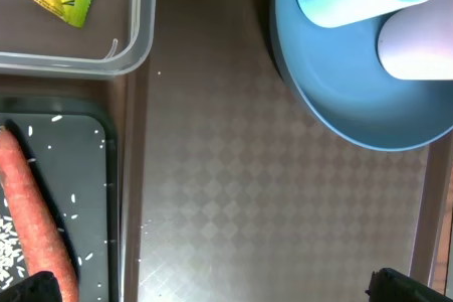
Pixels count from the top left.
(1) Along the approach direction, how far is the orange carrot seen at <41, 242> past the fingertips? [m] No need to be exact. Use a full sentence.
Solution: To be level with the orange carrot seen at <41, 242>, the gripper must still advance 0.10 metres.
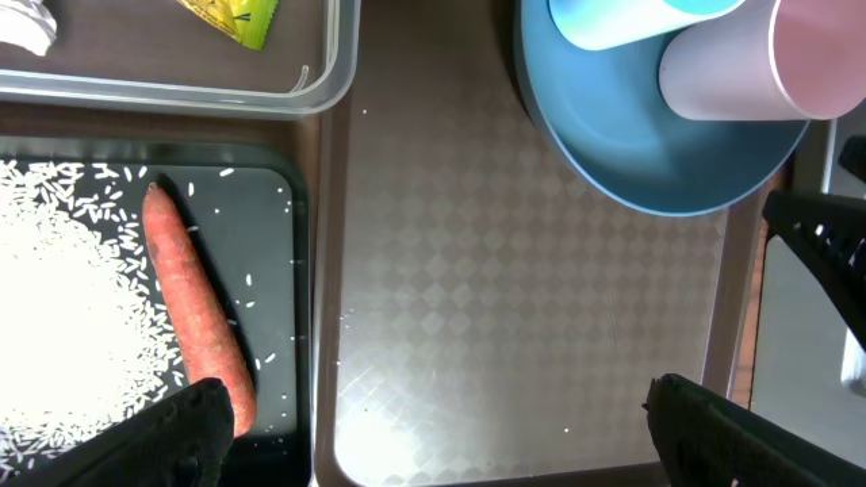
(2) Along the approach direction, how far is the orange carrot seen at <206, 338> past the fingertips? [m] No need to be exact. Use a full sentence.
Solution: To be level with the orange carrot seen at <206, 338>, the gripper must still advance 0.10 metres.
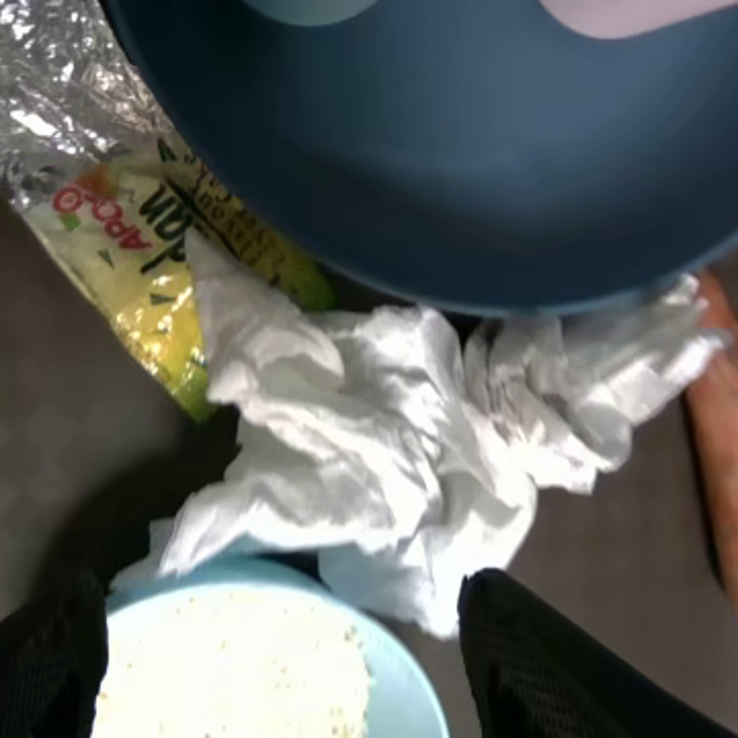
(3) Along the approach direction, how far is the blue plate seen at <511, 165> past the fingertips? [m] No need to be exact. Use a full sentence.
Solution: To be level with the blue plate seen at <511, 165>, the gripper must still advance 0.14 metres.
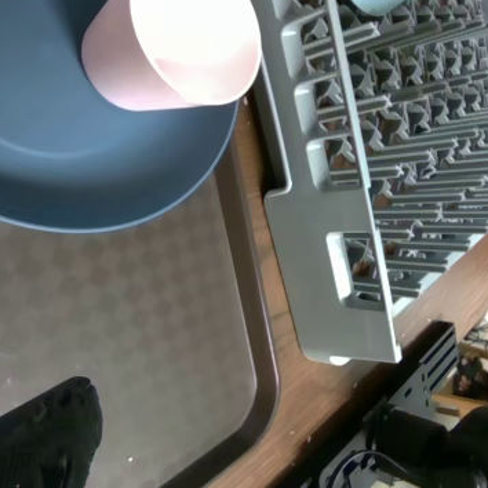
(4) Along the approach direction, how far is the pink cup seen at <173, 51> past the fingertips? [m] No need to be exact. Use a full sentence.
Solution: To be level with the pink cup seen at <173, 51>, the gripper must still advance 0.16 metres.
